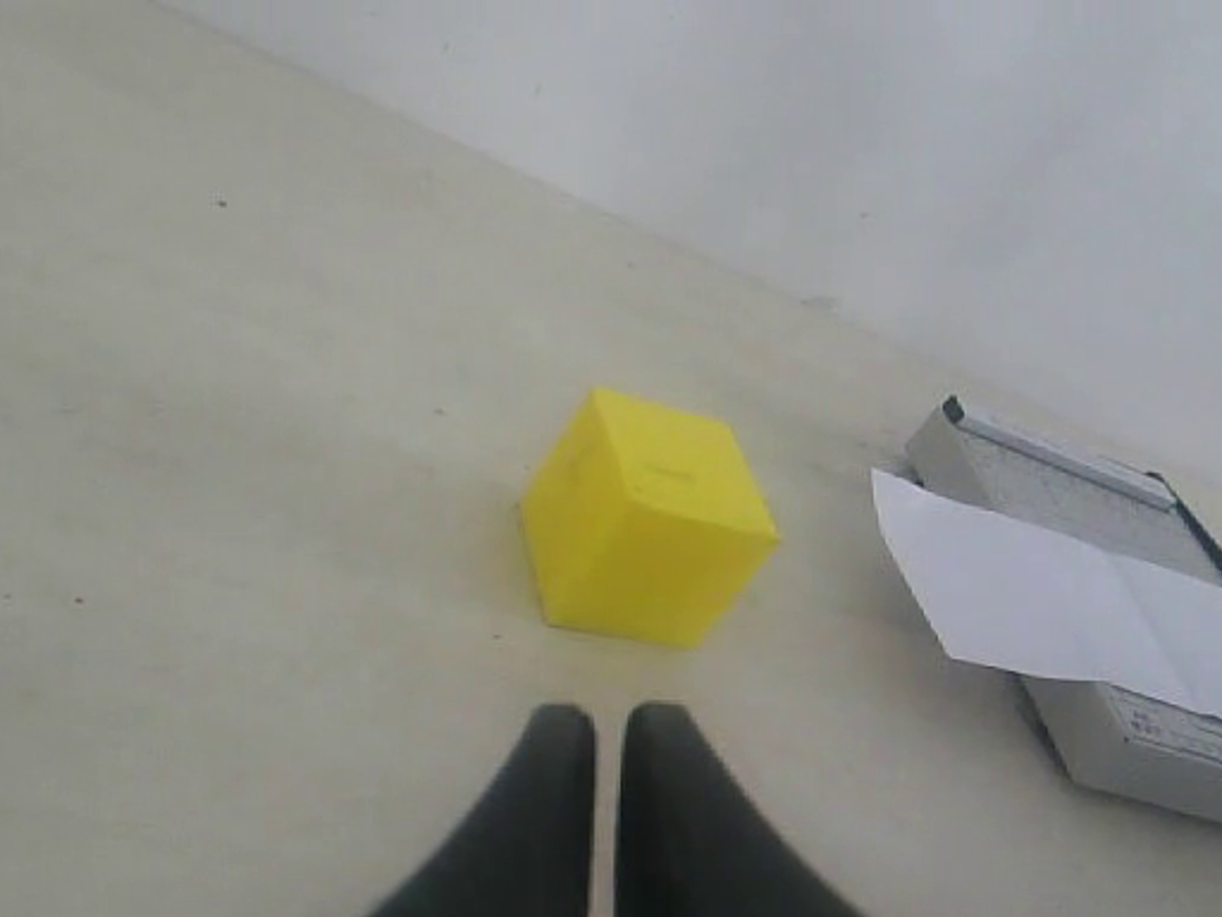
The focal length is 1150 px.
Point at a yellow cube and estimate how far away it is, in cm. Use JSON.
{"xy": [645, 519], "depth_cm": 36.5}
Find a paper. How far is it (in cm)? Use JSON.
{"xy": [1027, 598], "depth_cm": 50.5}
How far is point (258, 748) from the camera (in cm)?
30.6
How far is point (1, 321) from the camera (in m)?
0.372
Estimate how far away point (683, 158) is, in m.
0.665
